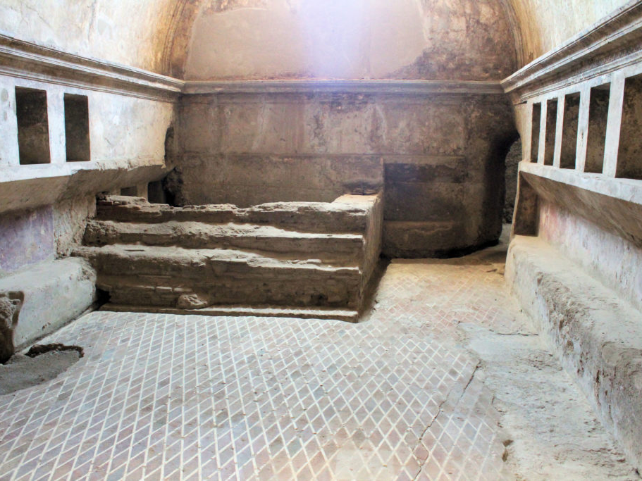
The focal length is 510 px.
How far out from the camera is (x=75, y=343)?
4309 millimetres

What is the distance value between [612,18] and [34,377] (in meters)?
4.74

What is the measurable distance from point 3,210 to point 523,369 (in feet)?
15.1

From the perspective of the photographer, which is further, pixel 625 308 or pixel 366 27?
pixel 366 27

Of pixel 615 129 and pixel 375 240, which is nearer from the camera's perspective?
pixel 615 129

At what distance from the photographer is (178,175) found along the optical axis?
8.06 metres

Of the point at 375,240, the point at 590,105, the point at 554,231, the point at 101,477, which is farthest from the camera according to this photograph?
the point at 375,240

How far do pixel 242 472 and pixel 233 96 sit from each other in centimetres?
619

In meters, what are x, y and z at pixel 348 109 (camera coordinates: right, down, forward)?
(0.41, -1.97, 7.63)

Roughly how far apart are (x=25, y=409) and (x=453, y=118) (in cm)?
635

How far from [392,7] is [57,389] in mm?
6580

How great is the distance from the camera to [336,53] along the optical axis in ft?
25.1

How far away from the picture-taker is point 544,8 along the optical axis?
561 cm

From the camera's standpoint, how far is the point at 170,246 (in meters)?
5.66

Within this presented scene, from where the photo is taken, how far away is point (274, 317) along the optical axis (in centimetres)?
500

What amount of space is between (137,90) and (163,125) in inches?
36.2

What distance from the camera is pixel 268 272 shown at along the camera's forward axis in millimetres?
5239

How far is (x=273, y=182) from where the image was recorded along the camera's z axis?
7.93 meters

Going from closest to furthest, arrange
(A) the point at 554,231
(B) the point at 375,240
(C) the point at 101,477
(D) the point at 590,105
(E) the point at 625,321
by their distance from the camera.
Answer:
(C) the point at 101,477, (E) the point at 625,321, (D) the point at 590,105, (A) the point at 554,231, (B) the point at 375,240

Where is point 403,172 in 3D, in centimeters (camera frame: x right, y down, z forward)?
(126, -105, 776)

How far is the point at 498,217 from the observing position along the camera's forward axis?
26.4 feet

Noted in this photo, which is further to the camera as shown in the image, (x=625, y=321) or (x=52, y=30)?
(x=52, y=30)

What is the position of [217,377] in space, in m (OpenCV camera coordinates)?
(-0.76, 1.01, 3.75)
